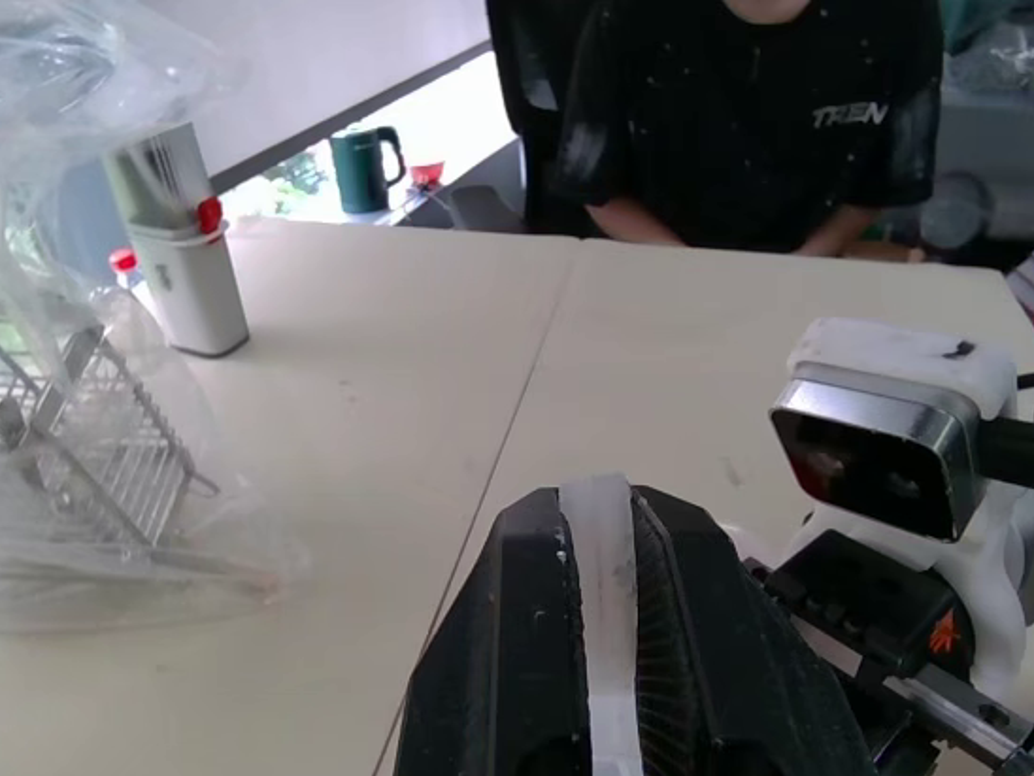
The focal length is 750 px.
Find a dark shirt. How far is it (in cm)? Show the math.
Pixel: (746, 112)
Edges: (563, 128), (938, 128)
Apparent size = 938 − 563 = 375 px
Real size ≈ 47.1 cm
Distance from the camera = focal length × real size ÷ apparent size = 750 × 47.1 ÷ 375 = 94.2 cm
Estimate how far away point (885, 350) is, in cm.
16.4
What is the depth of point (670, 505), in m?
0.09
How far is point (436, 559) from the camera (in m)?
0.41
